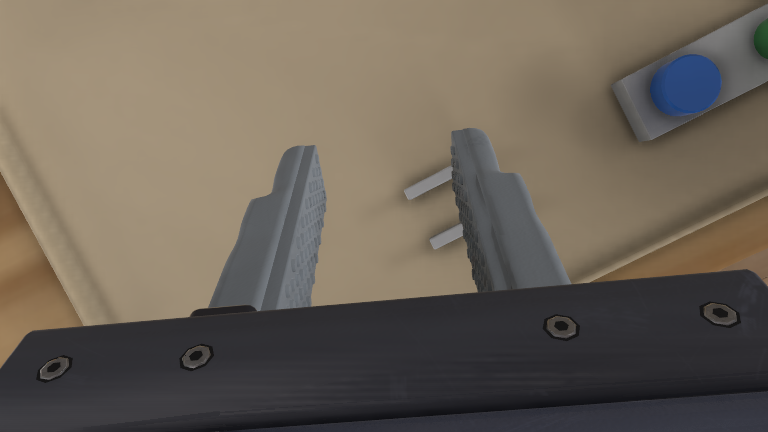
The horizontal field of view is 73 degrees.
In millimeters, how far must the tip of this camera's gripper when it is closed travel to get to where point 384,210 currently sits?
108

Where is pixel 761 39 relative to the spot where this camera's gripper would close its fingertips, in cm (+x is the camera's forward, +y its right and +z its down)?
(7.2, 16.9, -6.4)

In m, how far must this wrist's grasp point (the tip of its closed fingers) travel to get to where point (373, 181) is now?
0.106

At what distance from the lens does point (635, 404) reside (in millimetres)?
60

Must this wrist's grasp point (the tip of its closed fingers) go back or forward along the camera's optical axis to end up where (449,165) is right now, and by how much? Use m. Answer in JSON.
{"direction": "forward", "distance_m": 0.103}

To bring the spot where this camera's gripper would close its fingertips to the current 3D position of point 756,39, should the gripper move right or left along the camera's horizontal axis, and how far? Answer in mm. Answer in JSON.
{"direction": "right", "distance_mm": 169}

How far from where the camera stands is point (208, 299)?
278 mm

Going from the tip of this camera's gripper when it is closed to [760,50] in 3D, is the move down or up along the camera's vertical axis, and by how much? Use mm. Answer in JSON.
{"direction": "up", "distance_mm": 60}

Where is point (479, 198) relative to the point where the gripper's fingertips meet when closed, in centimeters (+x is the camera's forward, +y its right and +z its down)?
(-4.0, 2.2, 1.2)

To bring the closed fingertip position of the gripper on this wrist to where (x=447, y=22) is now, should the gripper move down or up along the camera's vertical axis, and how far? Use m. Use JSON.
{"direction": "up", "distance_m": 0.081}

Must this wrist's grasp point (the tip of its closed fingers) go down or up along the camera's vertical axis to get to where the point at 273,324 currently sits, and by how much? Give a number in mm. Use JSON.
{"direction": "down", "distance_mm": 32}

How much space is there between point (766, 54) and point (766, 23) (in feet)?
0.044

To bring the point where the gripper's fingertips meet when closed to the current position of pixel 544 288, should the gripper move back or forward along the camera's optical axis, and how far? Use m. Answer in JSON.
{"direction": "back", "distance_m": 0.086}

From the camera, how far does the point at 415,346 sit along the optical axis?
0.070 metres

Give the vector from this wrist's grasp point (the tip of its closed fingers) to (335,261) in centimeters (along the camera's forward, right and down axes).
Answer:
(11.0, -2.6, 4.0)

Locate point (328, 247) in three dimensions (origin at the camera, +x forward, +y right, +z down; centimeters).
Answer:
(27.3, -2.9, 1.6)

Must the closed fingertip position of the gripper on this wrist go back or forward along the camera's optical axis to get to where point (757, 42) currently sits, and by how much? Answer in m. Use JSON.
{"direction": "forward", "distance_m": 0.075}

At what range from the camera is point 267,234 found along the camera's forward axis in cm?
11.9
